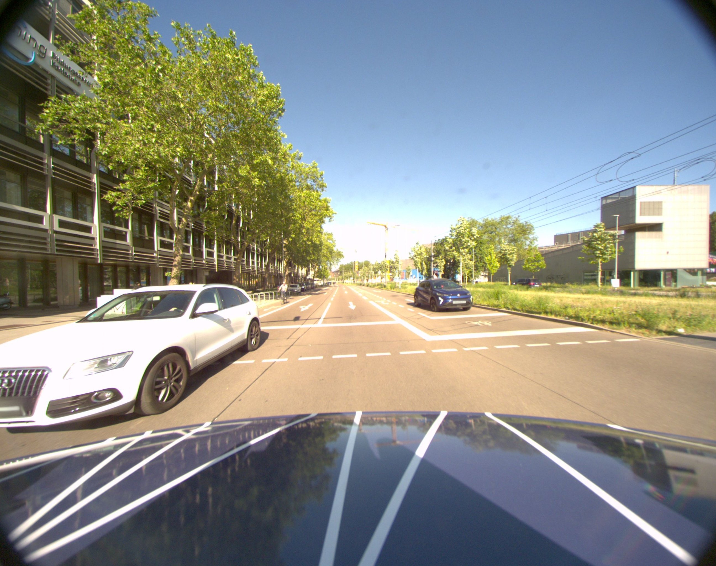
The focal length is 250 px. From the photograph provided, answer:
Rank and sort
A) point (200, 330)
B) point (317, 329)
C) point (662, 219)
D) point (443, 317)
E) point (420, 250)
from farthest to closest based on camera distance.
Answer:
point (662, 219) > point (420, 250) > point (443, 317) > point (317, 329) > point (200, 330)

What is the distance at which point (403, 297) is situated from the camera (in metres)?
23.1

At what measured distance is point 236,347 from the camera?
513 centimetres

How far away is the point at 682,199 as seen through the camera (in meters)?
32.8

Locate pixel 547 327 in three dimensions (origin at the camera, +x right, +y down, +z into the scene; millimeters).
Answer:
(5917, 1304, 7925)

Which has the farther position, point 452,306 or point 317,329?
point 452,306

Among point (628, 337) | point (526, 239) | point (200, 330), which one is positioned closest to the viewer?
point (200, 330)

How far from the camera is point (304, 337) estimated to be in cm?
792

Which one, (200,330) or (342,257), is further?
(342,257)

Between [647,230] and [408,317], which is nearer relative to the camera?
[408,317]

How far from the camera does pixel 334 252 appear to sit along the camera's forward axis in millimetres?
66065

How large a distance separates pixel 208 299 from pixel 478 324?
8425 millimetres

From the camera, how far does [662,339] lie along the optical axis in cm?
605

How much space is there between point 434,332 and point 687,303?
14.8m

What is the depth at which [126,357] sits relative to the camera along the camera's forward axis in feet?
9.44

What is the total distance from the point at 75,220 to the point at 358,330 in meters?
19.4

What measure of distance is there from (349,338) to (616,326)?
787 centimetres

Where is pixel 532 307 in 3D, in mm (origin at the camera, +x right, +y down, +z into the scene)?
(7718, 977, 11208)

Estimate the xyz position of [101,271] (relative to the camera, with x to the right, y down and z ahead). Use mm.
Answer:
(-20753, -1125, 20212)

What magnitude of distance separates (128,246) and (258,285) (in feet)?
103

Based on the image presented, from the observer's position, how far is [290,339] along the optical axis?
7776 mm

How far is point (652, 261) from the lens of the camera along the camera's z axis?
1299 inches

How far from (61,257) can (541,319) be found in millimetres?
24252
